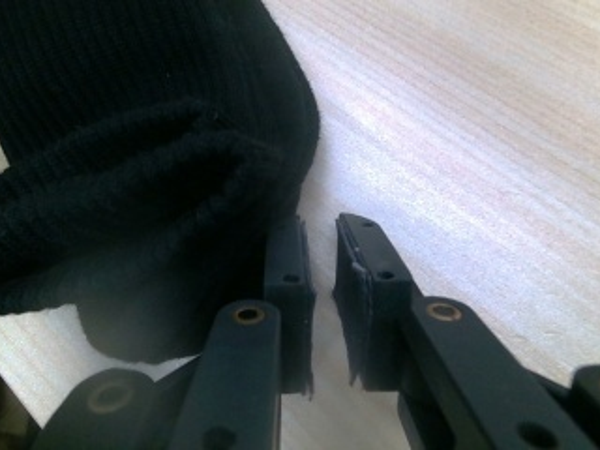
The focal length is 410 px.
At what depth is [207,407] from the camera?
50 mm

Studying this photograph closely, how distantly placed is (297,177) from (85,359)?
0.086 meters

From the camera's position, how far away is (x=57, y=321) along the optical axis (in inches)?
4.93

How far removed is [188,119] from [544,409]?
3.35 inches

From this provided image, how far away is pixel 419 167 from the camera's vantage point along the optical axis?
0.115m

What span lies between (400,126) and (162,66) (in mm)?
67

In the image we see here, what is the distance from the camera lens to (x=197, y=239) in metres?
0.089

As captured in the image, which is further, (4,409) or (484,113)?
(4,409)

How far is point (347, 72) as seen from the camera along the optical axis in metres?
0.124

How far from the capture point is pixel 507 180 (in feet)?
0.365

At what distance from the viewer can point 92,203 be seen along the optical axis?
0.275 feet

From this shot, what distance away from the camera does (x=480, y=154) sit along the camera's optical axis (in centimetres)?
11.3

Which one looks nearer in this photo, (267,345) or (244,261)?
(267,345)

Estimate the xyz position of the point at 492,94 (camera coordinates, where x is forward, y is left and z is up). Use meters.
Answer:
(0.116, -0.054, 0.036)

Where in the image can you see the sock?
(120, 188)

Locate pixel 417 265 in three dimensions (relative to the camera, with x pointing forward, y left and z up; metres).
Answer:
(0.111, -0.032, -0.011)

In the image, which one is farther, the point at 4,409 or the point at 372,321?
the point at 4,409

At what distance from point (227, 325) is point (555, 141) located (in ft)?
0.326
